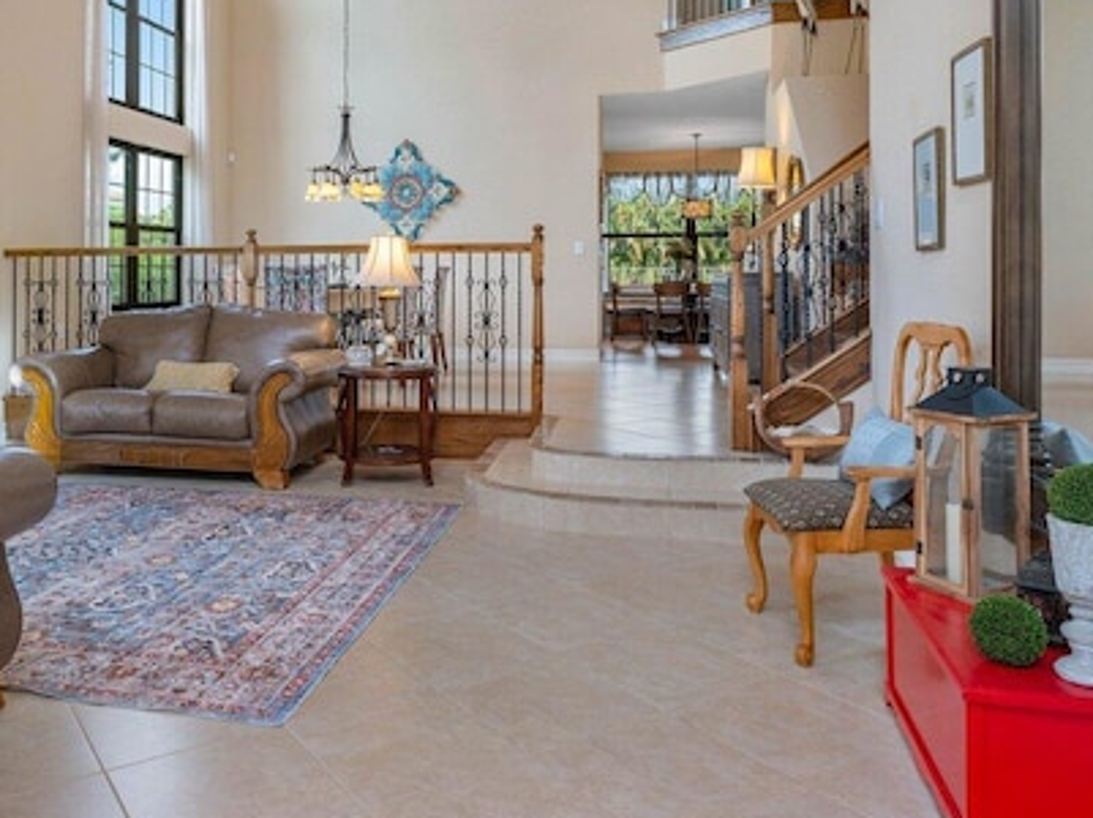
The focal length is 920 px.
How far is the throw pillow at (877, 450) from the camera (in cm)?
288.3
